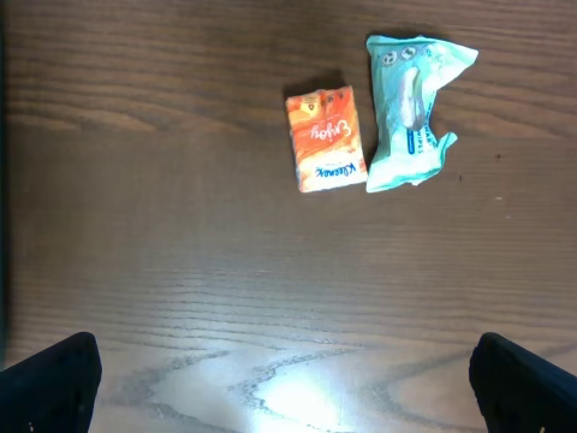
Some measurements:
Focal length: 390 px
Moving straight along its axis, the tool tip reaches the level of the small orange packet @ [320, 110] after 0.23 m.
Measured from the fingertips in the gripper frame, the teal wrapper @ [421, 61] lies 0.10 m to the right, 0.05 m up and 0.23 m forward.
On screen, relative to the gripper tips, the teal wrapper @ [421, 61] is higher.
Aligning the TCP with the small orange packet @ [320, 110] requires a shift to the right.
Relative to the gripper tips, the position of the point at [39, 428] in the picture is lower.
